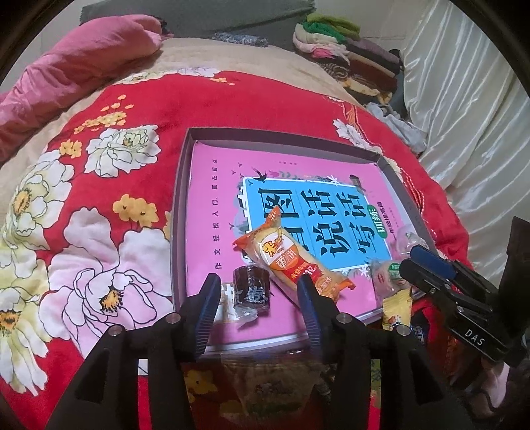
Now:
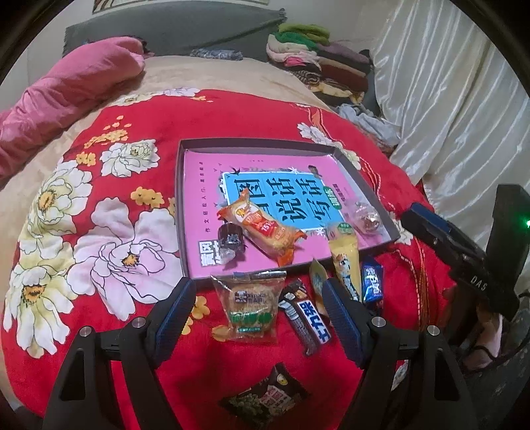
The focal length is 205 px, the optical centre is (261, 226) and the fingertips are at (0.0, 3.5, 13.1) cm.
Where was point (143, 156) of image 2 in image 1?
[138, 148]
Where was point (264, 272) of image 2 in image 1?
[297, 351]
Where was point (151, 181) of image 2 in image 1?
[142, 185]
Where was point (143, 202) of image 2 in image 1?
[129, 218]
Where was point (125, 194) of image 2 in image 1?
[107, 204]
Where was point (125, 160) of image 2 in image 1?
[114, 153]
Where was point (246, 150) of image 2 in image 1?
[275, 147]
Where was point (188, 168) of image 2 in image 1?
[197, 168]
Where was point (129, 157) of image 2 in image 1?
[119, 149]
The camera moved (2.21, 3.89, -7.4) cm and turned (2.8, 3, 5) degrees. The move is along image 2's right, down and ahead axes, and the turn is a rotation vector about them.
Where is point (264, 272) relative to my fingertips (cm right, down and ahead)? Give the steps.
Match in image 1: (297, 351)
Lens distortion: too large to triangulate
Depth by eye ~ 17.9 cm
Right of the camera = (x - centre x) * depth / focal length = (264 - 261) * 17.9 / 205 = 0.3 cm
Down from the camera = (y - centre y) * depth / focal length = (272 - 226) * 17.9 / 205 = 4.0 cm
From the fingertips = (right, down, depth) - fingertips = (0.3, 4.0, 17.9) - (0.0, 3.5, 13.1) = (0.3, 0.5, 4.8) cm
Between the fingers? no
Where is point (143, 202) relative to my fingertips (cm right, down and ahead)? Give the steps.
Match in image 1: (129, 218)
Lens distortion: too large to triangulate
Depth by eye ~ 21.9 cm
Right of the camera ~ -14.3 cm
Down from the camera ~ -2.9 cm
From the fingertips = (right, down, depth) - fingertips = (-14.3, -2.9, 21.9) - (0.0, 3.5, 13.1) = (-14.3, -6.4, 8.8) cm
Between the fingers? no
